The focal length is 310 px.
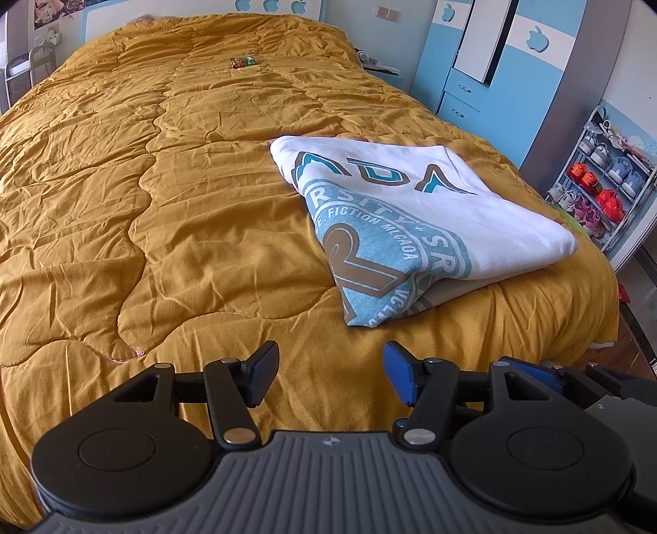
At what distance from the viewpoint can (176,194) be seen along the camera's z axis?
12.19 inches

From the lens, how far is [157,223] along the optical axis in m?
0.27

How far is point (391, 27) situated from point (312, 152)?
83.89 inches

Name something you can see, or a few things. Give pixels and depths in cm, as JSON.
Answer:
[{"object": "folded white shirt", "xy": [431, 214], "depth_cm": 27.8}, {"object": "wardrobe", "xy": [514, 61], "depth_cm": 113.7}, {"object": "mustard quilt", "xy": [164, 205], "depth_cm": 29.6}]

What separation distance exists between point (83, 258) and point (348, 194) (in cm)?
25.2

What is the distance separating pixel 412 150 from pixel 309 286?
29.7cm

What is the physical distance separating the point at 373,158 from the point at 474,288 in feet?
0.78

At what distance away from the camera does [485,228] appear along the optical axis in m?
0.26

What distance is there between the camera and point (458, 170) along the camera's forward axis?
366 millimetres

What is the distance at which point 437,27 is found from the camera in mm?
1592

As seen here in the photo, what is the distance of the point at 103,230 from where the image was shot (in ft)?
0.82

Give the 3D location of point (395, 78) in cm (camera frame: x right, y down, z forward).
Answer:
(41.6, -124.8, 163.7)

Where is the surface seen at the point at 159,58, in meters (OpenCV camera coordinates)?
(-0.769, -0.975, 0.968)

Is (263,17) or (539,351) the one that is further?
(263,17)

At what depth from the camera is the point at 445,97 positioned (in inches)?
69.33

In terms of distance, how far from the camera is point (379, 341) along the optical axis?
0.669ft

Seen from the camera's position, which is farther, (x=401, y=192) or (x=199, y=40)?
(x=199, y=40)

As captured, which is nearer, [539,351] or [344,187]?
[539,351]
